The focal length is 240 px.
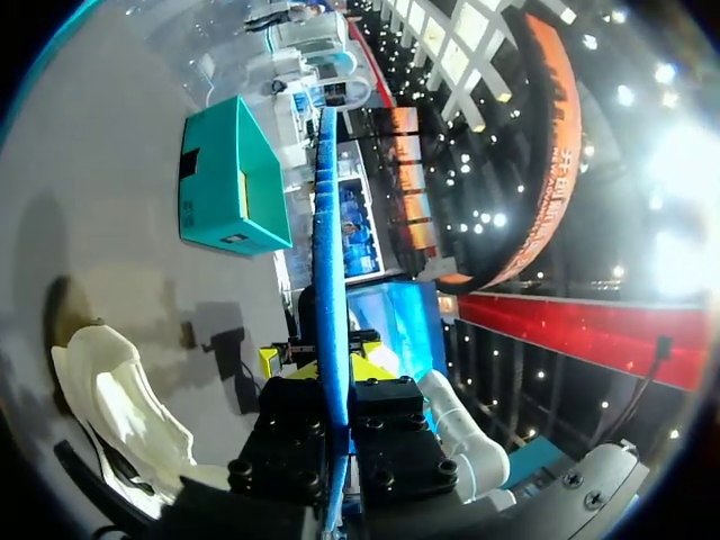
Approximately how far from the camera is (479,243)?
5.551 m

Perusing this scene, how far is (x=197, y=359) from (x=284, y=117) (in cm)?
525.8

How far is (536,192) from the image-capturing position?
11.751 feet

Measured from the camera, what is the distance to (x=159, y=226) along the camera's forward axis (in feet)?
0.978

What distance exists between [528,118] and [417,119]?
3.919 m

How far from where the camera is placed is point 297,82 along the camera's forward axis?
407.7 centimetres

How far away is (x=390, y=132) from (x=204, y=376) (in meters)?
7.572

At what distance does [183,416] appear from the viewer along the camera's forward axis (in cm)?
24.9

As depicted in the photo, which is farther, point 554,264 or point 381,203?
point 381,203

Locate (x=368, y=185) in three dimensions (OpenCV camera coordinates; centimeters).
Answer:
(45.8, -242.7, 657.1)

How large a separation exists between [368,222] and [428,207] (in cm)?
191.5

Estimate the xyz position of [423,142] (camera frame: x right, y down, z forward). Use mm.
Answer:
(2198, -3929, 6402)

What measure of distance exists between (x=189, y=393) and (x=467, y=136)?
6889mm

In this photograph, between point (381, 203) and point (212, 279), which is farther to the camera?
point (381, 203)

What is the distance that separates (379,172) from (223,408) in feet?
22.987

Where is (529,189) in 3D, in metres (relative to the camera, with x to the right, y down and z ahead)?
(3.669, -1.655, 3.738)

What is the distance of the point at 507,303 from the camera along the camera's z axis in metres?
4.432

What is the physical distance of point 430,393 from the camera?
24.84 inches

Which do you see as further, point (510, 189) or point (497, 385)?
point (497, 385)

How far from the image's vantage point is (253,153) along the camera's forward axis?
613mm

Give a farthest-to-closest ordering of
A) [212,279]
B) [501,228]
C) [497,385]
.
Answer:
1. [497,385]
2. [501,228]
3. [212,279]

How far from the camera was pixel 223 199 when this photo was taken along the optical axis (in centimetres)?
35.9

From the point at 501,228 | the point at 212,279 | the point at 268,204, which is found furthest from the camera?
the point at 501,228
